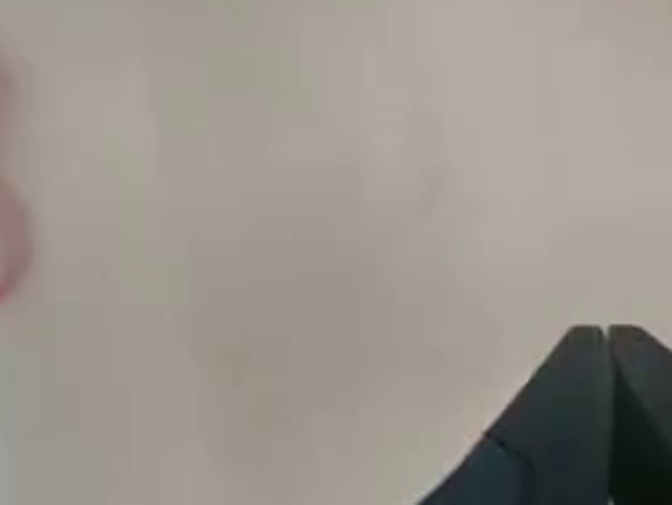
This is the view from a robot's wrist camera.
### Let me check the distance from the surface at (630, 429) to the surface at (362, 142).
15.3 centimeters.

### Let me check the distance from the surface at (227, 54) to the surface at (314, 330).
7.3 centimeters.

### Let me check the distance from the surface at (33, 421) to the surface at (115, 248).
4.6 centimeters.

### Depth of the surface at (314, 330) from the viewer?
22.6 centimeters.

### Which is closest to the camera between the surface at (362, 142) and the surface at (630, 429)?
The surface at (630, 429).

